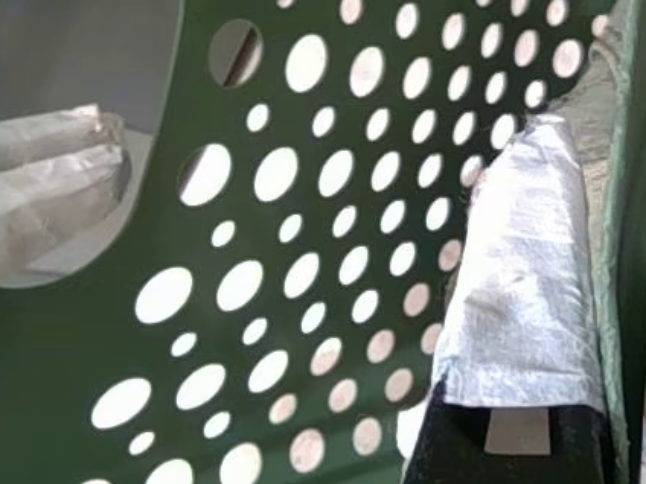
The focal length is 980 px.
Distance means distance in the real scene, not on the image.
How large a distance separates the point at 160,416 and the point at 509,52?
174 millimetres

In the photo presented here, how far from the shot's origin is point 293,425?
326 mm

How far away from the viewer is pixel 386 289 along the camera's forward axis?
33.8 cm

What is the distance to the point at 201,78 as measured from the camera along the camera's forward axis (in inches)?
10.64

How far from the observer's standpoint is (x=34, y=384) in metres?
0.263

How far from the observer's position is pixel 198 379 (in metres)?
0.296

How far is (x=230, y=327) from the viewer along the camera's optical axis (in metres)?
0.298

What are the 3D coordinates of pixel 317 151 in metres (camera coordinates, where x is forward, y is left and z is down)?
(0.302, 0.000, -0.028)

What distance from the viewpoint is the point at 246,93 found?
279mm

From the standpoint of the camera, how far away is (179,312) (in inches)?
11.24

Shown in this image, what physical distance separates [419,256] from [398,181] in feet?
0.106

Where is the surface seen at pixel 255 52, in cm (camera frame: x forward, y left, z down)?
(27.7, 1.7, -5.2)

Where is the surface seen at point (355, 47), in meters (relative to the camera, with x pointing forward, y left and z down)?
(0.300, -0.011, -0.059)

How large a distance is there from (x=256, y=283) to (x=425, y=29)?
0.320ft

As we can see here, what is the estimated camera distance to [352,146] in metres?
0.310
